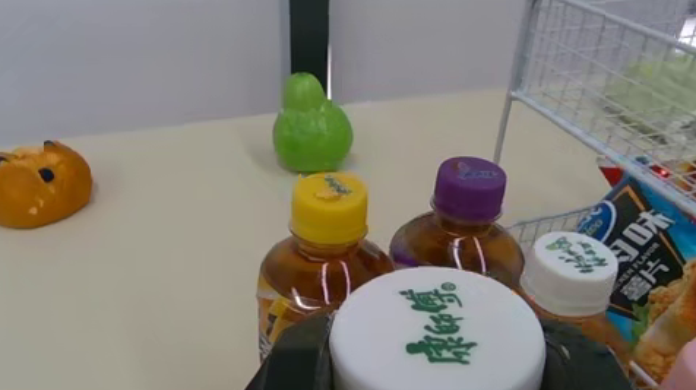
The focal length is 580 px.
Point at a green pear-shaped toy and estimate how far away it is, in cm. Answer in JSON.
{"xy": [310, 126], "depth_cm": 51.6}
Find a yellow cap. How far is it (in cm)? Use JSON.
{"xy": [331, 202], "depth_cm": 21.6}
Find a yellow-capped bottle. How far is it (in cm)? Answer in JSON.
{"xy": [315, 268], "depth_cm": 22.6}
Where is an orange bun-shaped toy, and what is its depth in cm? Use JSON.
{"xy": [28, 187], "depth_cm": 43.1}
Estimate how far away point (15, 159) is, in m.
0.44
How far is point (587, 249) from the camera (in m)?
0.20
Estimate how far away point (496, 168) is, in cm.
24.5
